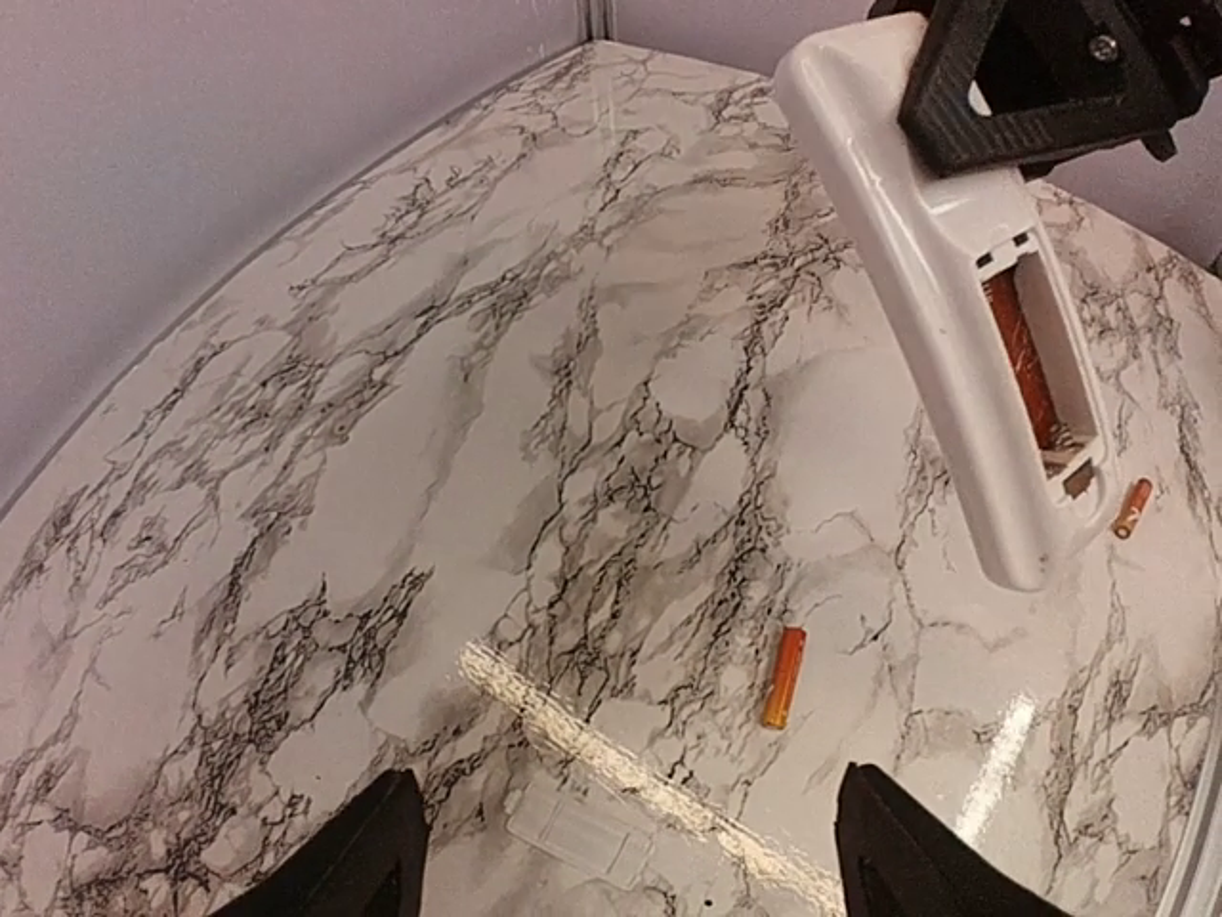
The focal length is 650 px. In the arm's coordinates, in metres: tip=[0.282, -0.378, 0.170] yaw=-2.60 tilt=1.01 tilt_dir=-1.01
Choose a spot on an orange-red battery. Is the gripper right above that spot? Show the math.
Orange-red battery: pixel (787, 669)
Going straight down, the gripper lands at: (646, 834)
Error right in the image ≈ 0.059 m
Error up in the image ≈ 0.065 m
Image right, in the arm's axes = (cos(yaw), sin(yaw)) = (cos(-2.60), sin(-2.60)) = (-0.857, -0.516)
Image up, in the arm's axes = (-sin(yaw), cos(yaw)) = (0.516, -0.857)
Move = error right × image right + error up × image up = 0.059 × (-0.857, -0.516) + 0.065 × (0.516, -0.857) = (-0.017, -0.086) m
New position = tip + move = (0.282, -0.378) + (-0.017, -0.086) = (0.265, -0.464) m
Distance to move = √((-0.017)² + (-0.086)²) = 0.088 m
Lined up (within 0.02 m)? 0.088 ≥ 0.02, so no
